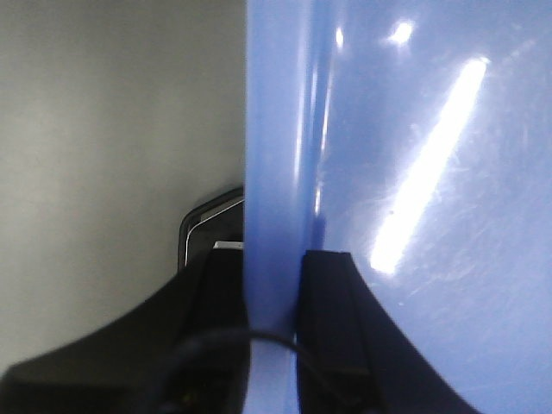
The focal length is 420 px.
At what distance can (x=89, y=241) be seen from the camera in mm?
960

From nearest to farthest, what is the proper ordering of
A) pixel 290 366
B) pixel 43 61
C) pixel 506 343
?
pixel 290 366 → pixel 506 343 → pixel 43 61

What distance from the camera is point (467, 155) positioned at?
5.36 inches

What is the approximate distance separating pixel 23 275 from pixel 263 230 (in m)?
1.066

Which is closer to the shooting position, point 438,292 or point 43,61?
point 438,292

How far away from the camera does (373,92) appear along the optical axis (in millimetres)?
130

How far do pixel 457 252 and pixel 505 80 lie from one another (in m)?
0.057

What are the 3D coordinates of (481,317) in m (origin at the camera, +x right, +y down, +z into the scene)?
(0.082, 0.049, 0.162)

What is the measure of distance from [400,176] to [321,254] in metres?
0.046

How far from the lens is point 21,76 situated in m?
0.931

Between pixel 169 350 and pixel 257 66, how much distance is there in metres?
0.067

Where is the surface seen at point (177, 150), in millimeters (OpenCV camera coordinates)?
(-201, -87, 980)

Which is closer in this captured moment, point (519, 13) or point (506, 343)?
point (519, 13)

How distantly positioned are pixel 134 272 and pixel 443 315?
0.896m

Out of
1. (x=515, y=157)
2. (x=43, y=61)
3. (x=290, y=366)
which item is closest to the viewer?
(x=290, y=366)

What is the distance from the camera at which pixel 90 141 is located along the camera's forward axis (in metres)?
0.947

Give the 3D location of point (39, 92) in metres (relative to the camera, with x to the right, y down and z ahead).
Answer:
(-0.489, -0.208, 0.932)

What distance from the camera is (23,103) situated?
0.943 metres

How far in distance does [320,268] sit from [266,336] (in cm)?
2.3

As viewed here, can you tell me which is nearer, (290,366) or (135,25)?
(290,366)

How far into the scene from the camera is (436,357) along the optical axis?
0.556 feet

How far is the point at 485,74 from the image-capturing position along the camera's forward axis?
0.130 m

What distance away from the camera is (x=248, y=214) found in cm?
10.9
